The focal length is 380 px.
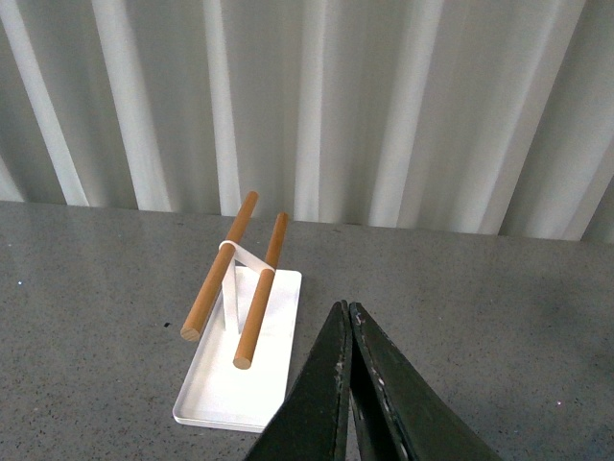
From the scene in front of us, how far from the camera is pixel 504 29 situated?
0.54 meters

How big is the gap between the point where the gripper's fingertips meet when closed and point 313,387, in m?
0.04

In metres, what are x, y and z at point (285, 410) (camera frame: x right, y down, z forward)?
(-0.003, 0.029, 0.063)

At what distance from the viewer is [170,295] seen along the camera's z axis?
20.67 inches

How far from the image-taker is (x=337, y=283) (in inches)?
22.24

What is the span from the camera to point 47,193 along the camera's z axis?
2.474 feet

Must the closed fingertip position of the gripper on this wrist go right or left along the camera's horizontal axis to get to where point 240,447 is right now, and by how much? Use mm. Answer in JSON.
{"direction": "left", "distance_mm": 70}

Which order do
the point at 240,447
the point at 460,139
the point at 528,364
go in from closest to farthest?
the point at 240,447 < the point at 528,364 < the point at 460,139

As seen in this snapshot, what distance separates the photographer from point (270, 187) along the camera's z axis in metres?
0.71

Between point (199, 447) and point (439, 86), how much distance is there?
22.00 inches

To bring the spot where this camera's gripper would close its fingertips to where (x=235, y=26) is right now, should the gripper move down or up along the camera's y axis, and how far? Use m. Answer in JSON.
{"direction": "up", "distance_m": 0.314}

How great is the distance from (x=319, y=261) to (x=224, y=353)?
0.23 meters

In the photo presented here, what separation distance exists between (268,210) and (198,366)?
0.37m

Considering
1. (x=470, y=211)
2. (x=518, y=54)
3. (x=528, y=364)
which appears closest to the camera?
(x=528, y=364)

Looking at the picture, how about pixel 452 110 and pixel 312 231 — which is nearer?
pixel 452 110

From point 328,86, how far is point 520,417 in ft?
1.58

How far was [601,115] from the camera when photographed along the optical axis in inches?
22.79

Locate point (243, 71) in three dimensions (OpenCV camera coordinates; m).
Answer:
(-0.095, -0.245, 0.570)

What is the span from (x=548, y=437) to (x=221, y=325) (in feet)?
1.21

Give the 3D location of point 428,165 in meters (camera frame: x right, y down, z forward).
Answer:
(0.206, -0.119, 0.646)

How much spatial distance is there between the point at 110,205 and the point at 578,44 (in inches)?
33.24

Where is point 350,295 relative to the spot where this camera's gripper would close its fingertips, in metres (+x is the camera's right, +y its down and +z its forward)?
(0.053, 0.062, 0.441)

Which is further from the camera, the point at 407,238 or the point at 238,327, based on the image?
the point at 407,238

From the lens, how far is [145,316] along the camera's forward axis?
0.49m

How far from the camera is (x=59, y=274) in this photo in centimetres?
55.5

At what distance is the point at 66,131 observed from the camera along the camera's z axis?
63.4 cm

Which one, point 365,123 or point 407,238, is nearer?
point 365,123
